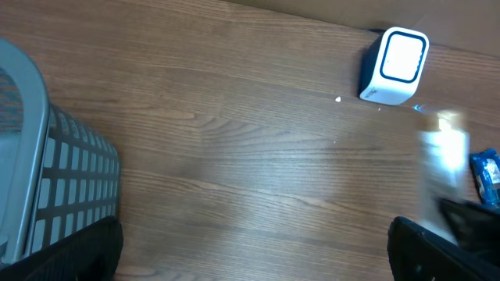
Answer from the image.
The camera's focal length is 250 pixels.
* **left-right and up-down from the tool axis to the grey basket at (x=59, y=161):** 183 millimeters to the left; 51 millimeters down
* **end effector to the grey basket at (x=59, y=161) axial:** 137 millimeters
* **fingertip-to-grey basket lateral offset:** 183 millimeters to the left
